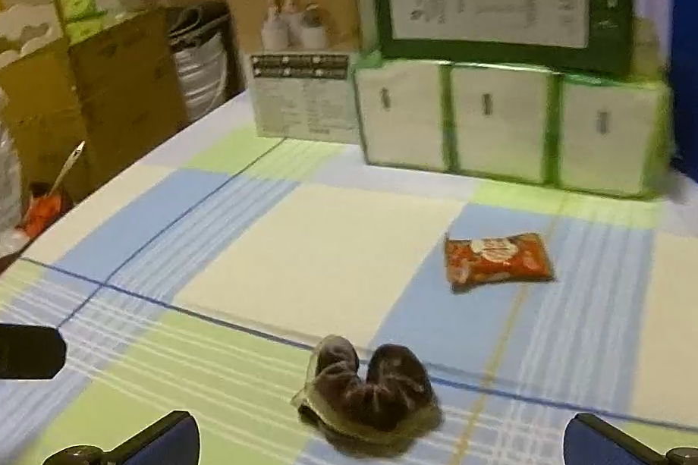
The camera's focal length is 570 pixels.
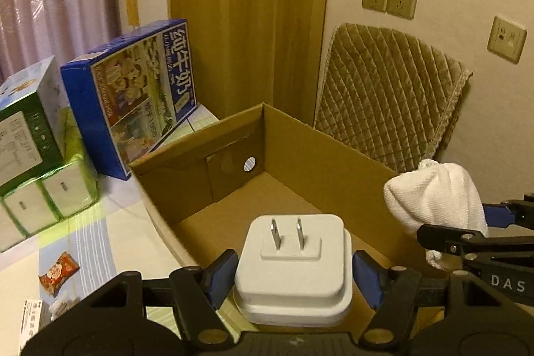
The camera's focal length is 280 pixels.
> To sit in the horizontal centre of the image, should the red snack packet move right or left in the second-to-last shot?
left
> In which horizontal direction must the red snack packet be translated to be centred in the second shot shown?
right
